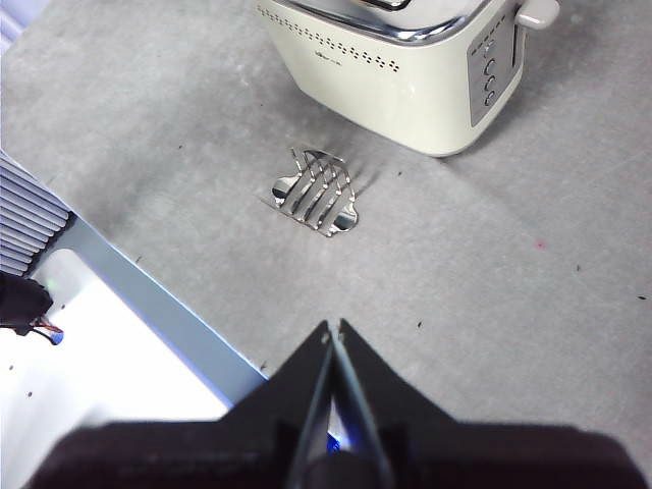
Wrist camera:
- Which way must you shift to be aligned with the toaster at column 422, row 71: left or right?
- right
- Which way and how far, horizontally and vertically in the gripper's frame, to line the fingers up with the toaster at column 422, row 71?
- right by 0.068 m, up by 0.067 m
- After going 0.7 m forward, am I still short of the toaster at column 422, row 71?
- no
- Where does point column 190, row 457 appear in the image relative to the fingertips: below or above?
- below
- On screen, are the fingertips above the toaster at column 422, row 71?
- no
